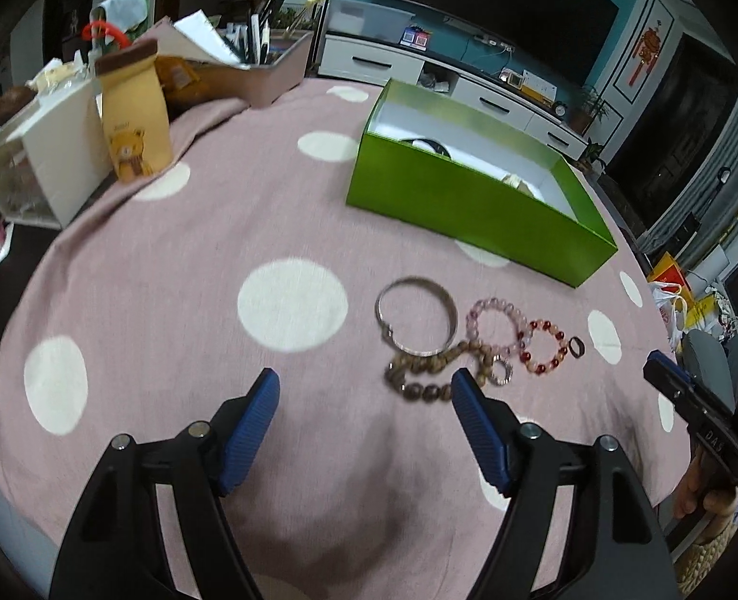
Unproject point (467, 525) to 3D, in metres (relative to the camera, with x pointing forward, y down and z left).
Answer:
(0.132, 0.138, -0.061)

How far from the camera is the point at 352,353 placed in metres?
0.176

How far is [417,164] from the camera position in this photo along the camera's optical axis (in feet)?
0.662

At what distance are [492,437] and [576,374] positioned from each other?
0.209 meters

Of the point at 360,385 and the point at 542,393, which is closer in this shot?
the point at 360,385

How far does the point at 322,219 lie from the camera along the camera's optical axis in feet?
0.753

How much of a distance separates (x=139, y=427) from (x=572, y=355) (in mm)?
338

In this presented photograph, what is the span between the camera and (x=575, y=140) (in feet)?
5.162

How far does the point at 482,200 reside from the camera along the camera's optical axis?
0.707ft

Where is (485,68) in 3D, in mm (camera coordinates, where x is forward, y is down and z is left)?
(1483, -1641, -843)

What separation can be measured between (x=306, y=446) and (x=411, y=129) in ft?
1.282

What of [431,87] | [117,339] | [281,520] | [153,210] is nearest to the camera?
[281,520]

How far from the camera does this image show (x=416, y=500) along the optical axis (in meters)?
0.137

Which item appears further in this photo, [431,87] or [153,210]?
[431,87]

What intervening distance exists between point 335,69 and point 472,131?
61.54 inches

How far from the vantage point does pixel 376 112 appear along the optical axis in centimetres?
24.8

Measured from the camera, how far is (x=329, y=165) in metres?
0.274

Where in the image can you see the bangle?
(416,316)
